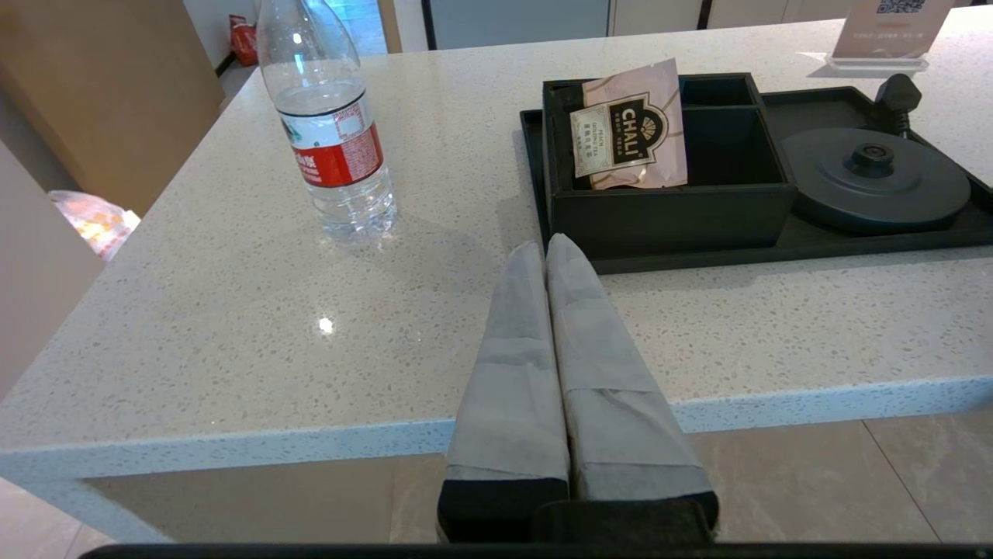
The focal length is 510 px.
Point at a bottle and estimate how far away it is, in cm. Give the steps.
Position in the image: (308, 59)
Endpoints: (283, 127), (368, 105)
Apparent size = sqrt((368 - 283)^2 + (127 - 105)^2) = 88 px
Real size: about 5.8 cm
Distance from the camera = focal length * real size / apparent size = 510 * 5.8 / 88 = 33.6 cm
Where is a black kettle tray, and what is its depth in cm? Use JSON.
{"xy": [832, 107], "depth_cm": 51.7}
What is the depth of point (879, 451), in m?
1.198
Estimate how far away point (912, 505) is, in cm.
111.3
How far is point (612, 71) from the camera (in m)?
0.626
